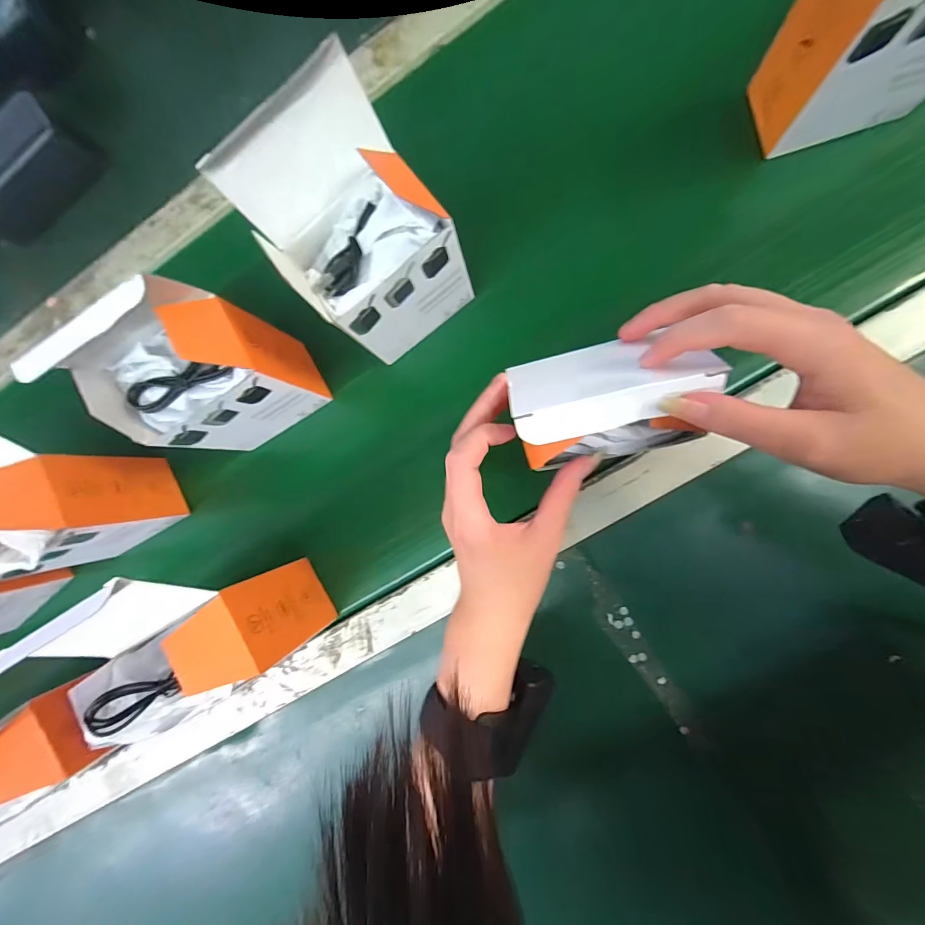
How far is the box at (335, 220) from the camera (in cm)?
28.3
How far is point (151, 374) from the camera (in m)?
0.270
